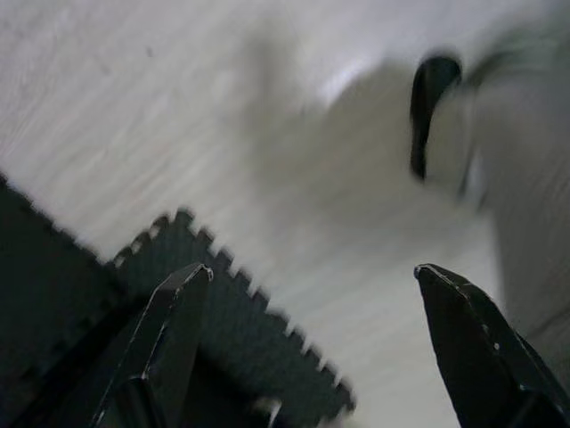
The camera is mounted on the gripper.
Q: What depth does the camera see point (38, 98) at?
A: Approx. 602 mm.
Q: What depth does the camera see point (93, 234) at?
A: Approx. 673 mm.
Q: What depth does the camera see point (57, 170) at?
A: Approx. 638 mm.
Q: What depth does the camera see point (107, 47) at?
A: Approx. 557 mm.
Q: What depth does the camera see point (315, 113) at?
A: Approx. 549 mm.
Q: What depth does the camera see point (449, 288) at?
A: Approx. 94 mm.
